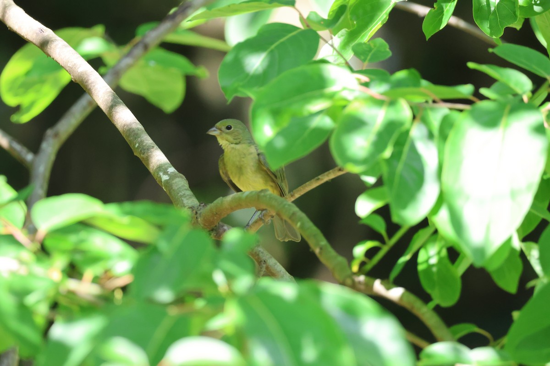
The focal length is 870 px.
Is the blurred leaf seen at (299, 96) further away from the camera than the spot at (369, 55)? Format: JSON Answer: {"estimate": false}
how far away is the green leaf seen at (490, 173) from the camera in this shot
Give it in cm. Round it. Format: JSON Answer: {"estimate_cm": 70}
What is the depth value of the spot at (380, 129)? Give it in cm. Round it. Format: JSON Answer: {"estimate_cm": 72}
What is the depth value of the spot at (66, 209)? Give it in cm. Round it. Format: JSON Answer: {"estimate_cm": 68}
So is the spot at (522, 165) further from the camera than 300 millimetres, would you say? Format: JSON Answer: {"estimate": true}
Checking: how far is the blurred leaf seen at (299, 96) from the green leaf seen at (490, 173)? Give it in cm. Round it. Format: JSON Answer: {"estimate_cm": 17}
